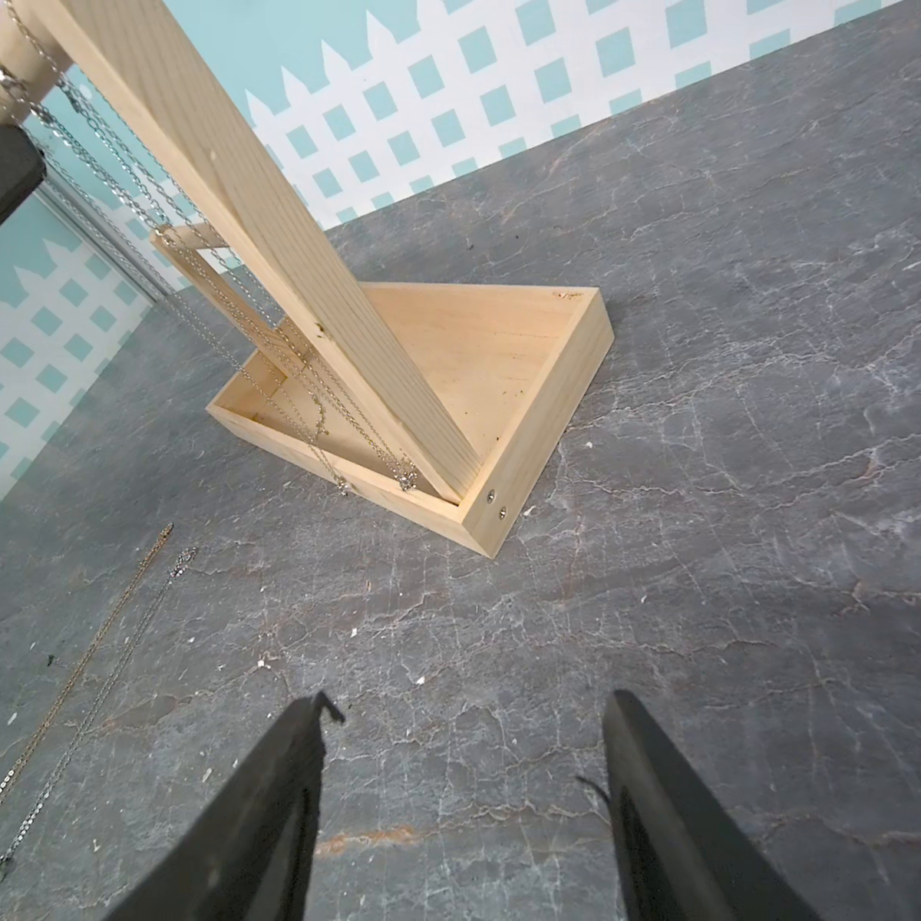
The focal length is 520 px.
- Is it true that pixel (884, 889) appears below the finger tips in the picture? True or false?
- true
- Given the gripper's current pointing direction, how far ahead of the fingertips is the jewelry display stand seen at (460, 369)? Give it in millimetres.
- approximately 293 millimetres
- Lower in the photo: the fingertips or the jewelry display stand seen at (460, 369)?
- the fingertips
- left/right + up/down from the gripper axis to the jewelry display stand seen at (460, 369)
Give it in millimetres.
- 4 millimetres left / 31 millimetres down
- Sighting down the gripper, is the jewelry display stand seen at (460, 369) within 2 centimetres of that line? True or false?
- false
